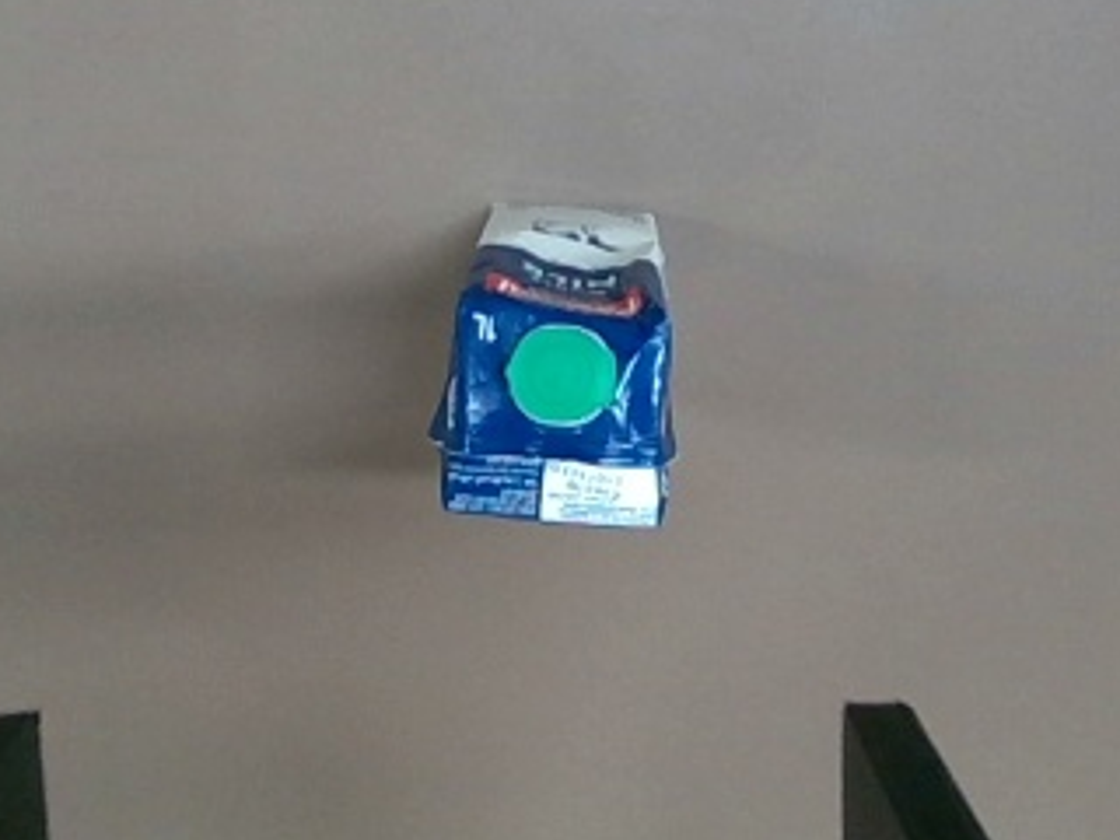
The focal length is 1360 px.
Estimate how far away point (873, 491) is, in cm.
64.2
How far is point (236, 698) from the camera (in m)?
0.659
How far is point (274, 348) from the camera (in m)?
0.637
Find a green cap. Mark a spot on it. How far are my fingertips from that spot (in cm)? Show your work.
Where the fingertips would meet: pixel (444, 729), depth ≈ 16.4 cm
Green cap: pixel (561, 372), depth ≈ 43.8 cm
Ahead = object depth − fingertip depth = 43.8 − 16.4 = 27.4 cm
Right of the fingertips ≈ 2.0 cm
Down from the fingertips ≈ -1.6 cm
Total distance = √(ahead² + right² + down²) = √(27.4² + 2.0² + (-1.6)²) = 27.5 cm
